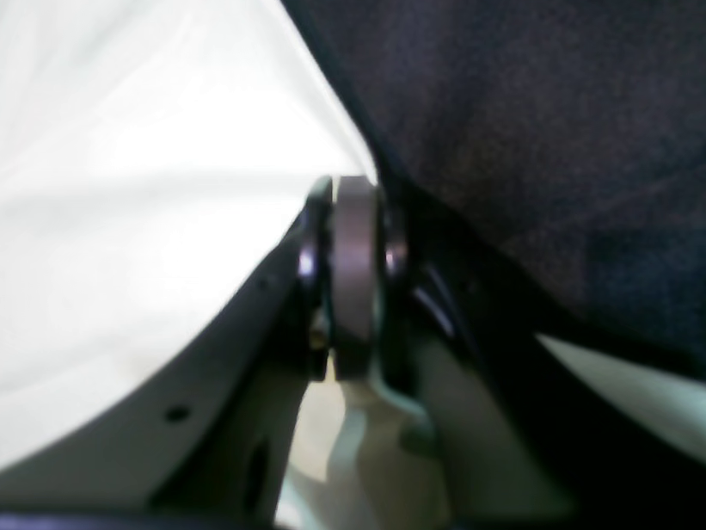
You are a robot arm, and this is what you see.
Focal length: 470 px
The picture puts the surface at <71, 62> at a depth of 15.8 cm.
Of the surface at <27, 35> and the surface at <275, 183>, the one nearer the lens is the surface at <275, 183>.
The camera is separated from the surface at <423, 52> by 11.2 cm.
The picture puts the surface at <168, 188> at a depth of 14.8 cm.
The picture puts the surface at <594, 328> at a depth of 10.3 cm.
